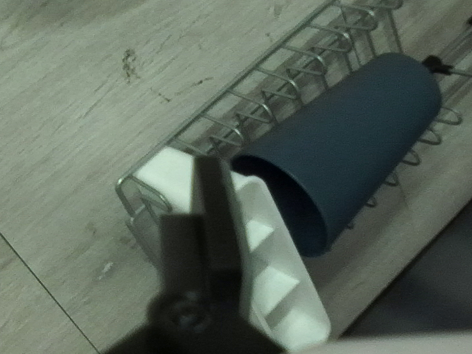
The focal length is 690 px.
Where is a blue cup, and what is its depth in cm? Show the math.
Location: (345, 138)
Edges: (315, 99), (382, 183)
Apparent span = √((382 - 315)² + (183 - 99)²) = 107 px
Real span ≈ 7.3 cm
Distance from the camera = focal length × real span / apparent span = 690 × 7.3 / 107 = 47.1 cm
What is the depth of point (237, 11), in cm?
48.1
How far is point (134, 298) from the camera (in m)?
0.512
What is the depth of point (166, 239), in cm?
13.2
